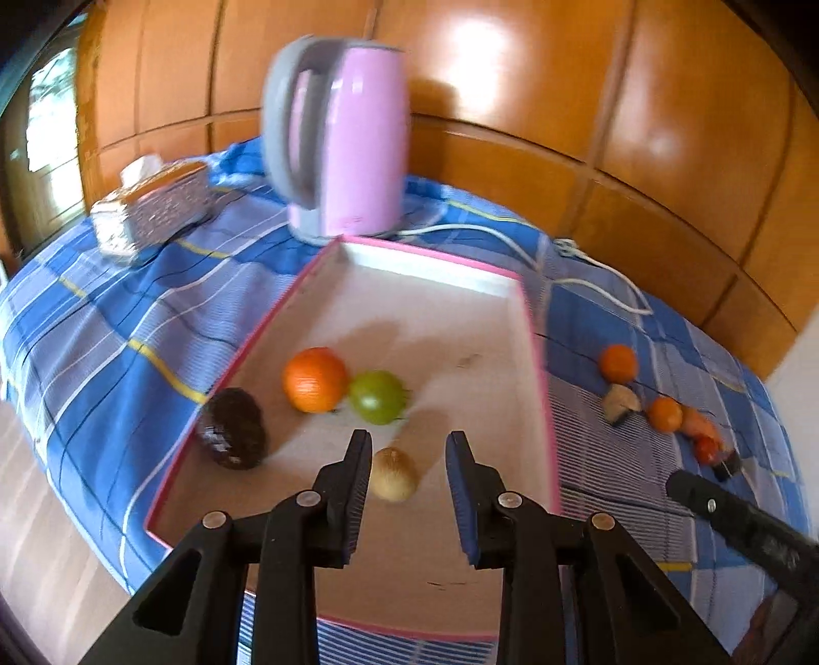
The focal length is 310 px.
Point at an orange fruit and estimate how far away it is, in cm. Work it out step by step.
Location: (314, 377)
Endpoints: (292, 404), (338, 357)
Size in the image = sqrt((338 - 292)^2 + (404 - 357)^2) = 66 px
Actual size ≈ 3.7 cm
Distance = focal length * actual size / size in the image = 310 * 3.7 / 66 = 17.4 cm
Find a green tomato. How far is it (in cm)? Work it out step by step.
Location: (376, 393)
Endpoints: (364, 372), (391, 421)
Size in the image = sqrt((391 - 364)^2 + (421 - 372)^2) = 56 px
Actual size ≈ 3.1 cm
Distance = focal length * actual size / size in the image = 310 * 3.1 / 56 = 17.2 cm
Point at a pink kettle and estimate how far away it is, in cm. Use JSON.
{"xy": [333, 102], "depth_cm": 22.0}
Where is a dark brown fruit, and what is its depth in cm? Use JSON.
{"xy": [229, 425], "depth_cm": 12.9}
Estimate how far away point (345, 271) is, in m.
0.296
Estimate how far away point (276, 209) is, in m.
0.400
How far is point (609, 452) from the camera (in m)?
0.196
